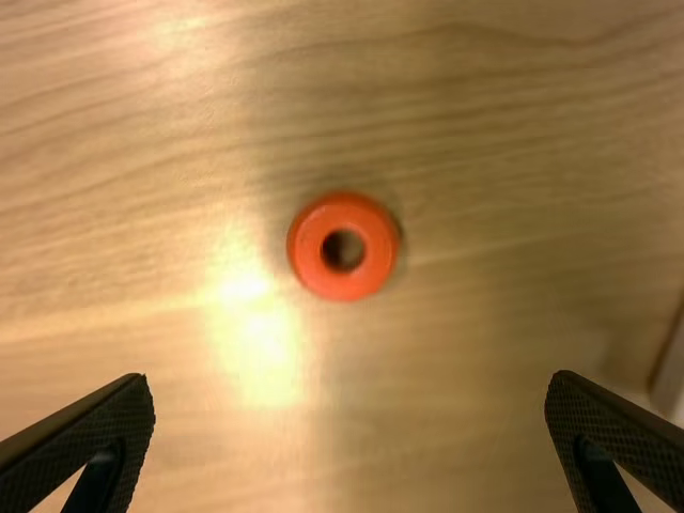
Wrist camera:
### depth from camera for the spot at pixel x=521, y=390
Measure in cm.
around 19.1 centimetres

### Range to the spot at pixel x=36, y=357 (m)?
around 0.188 metres

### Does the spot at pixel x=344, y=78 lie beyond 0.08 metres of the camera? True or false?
true

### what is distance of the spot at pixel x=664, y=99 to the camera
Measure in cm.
around 16.1 centimetres

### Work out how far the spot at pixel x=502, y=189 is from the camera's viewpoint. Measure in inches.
around 6.7 inches

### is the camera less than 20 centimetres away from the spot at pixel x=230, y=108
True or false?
true

